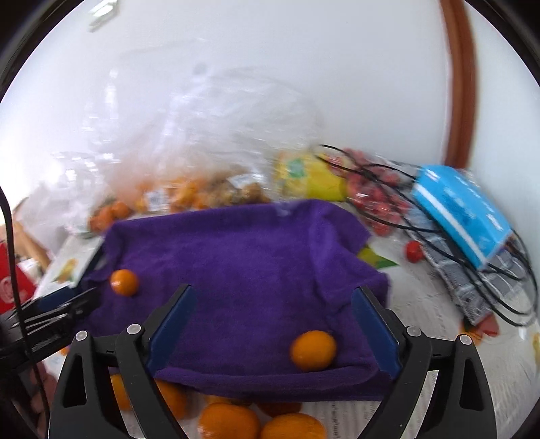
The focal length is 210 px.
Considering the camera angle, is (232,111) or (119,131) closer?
(232,111)

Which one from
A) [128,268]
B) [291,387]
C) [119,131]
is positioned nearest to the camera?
[291,387]

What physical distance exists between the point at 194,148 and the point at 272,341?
0.247 metres

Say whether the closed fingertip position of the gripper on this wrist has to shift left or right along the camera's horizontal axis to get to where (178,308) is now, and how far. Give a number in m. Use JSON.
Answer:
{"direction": "left", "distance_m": 0.045}

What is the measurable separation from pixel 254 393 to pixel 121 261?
25.8 centimetres

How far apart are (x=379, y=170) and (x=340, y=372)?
0.289 meters

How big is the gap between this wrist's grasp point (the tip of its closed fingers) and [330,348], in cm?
6.1

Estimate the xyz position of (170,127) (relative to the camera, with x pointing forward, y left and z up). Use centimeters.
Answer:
(21.6, 13.1, 12.9)

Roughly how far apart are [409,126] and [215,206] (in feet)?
1.432

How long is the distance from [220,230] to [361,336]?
21.1 cm

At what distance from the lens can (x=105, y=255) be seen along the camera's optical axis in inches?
9.32

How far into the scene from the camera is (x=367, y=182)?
27.6 cm

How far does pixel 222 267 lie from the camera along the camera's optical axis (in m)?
0.227

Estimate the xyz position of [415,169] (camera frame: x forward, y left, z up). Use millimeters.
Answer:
(337, -286, 123)

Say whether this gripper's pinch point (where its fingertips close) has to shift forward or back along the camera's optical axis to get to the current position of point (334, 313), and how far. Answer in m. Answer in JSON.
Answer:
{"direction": "forward", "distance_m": 0.030}

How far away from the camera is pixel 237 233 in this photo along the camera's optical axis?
0.269 meters

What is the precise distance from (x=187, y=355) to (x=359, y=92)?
0.480m

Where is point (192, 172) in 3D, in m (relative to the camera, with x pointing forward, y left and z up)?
(0.300, 0.128, 0.090)

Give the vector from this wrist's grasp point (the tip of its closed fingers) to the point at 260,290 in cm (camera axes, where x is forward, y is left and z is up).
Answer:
(7.2, 1.5, -2.4)

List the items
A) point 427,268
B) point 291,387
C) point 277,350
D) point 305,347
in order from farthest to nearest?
point 427,268
point 277,350
point 305,347
point 291,387

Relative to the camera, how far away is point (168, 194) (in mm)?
312

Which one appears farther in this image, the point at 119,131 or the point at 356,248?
the point at 119,131

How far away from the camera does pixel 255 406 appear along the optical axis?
0.386 ft

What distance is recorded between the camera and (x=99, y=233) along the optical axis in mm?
307

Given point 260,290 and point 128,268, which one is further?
point 128,268

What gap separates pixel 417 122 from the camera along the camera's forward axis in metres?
0.339

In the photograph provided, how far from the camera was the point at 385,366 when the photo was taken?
0.198ft
